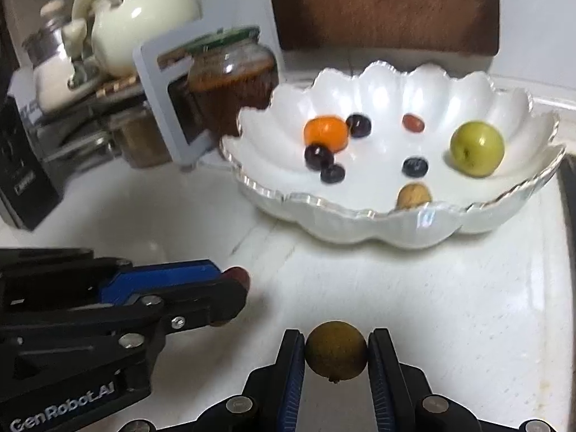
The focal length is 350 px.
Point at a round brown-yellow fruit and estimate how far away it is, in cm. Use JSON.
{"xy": [336, 351], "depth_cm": 11.5}
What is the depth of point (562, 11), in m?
0.247
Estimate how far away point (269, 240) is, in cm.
27.6
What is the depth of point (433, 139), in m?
0.344
